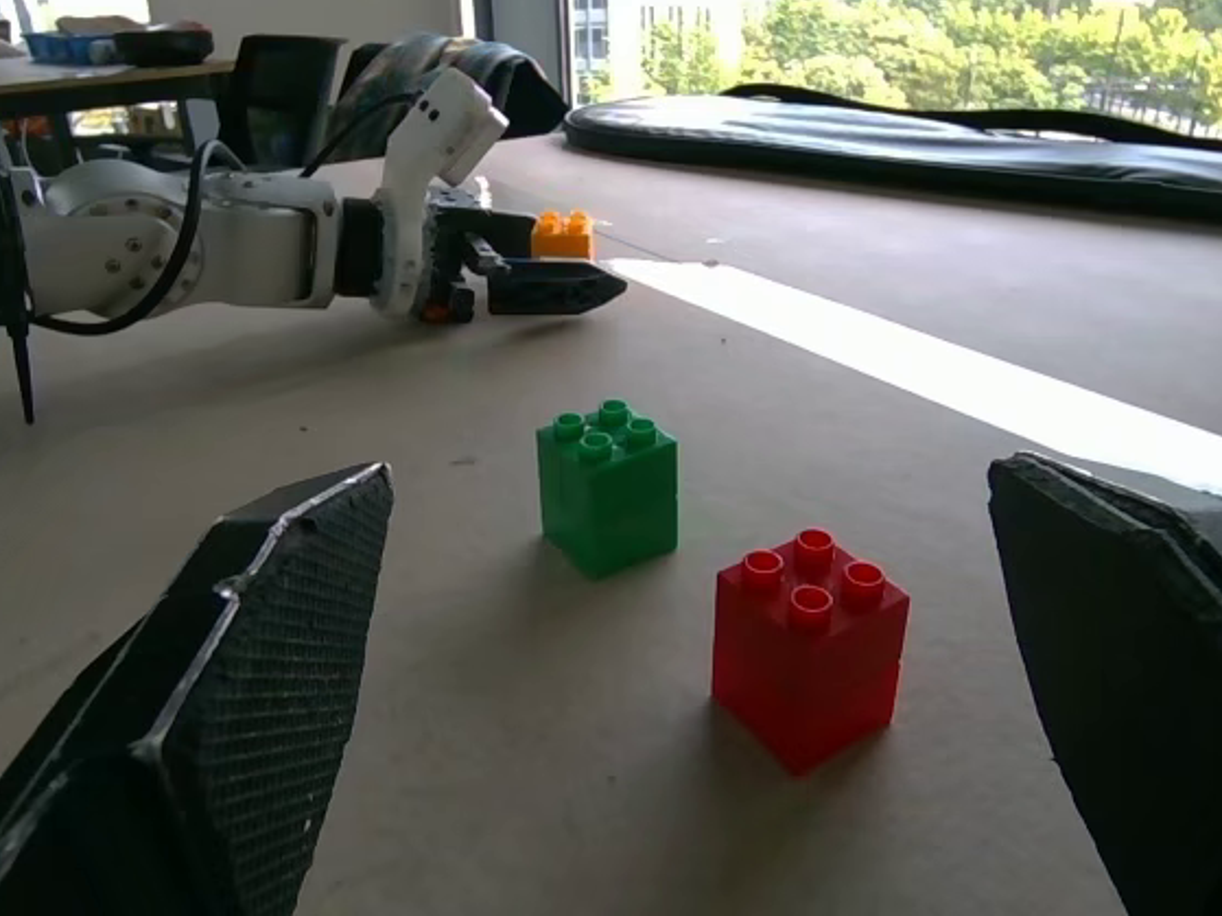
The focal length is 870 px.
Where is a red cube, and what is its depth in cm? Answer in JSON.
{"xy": [807, 643], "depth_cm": 17.7}
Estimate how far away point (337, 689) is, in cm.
8.4
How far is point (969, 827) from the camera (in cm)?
17.5
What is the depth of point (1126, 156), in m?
0.64
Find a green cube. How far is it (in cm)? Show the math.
Position in the image: (608, 490)
Endpoints: (604, 403), (615, 571)
Apparent size = sqrt((615 - 604)**2 + (571 - 403)**2) = 168 px
Physical size ~ 4.9 cm
Depth = focal length * physical size / apparent size = 870 * 4.9 / 168 = 25.4 cm
